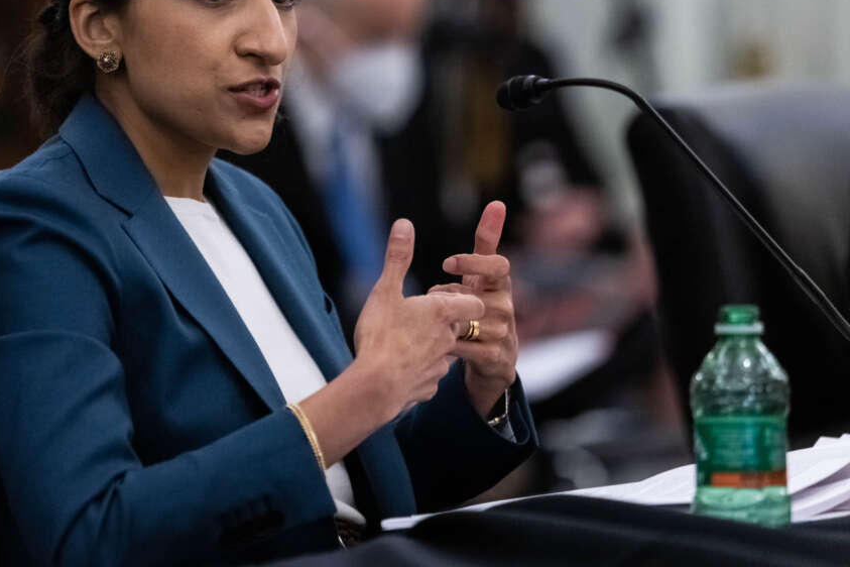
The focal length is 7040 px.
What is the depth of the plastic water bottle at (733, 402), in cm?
391.9
